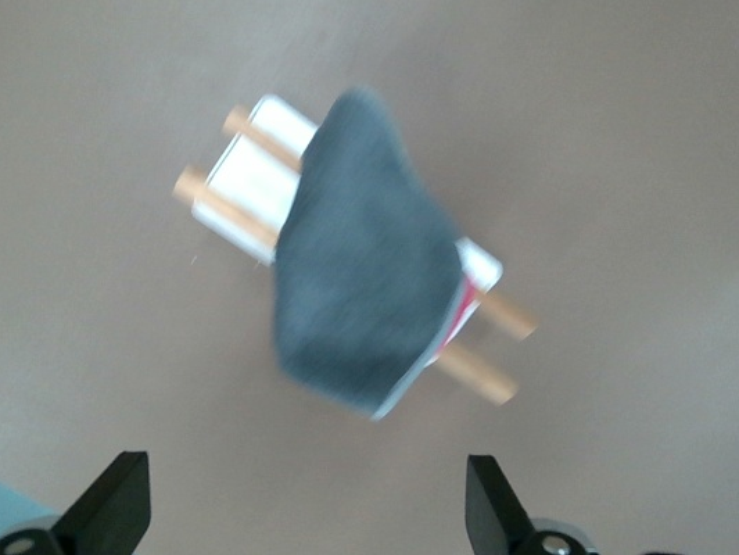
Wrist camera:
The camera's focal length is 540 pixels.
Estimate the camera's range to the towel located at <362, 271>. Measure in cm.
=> 30.0 cm
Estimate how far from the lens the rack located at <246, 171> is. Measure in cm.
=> 40.7 cm
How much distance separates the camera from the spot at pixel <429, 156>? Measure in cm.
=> 43.0 cm
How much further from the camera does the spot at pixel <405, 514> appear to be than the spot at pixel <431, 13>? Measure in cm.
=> 10.1 cm
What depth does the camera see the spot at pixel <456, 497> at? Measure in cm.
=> 50.9 cm
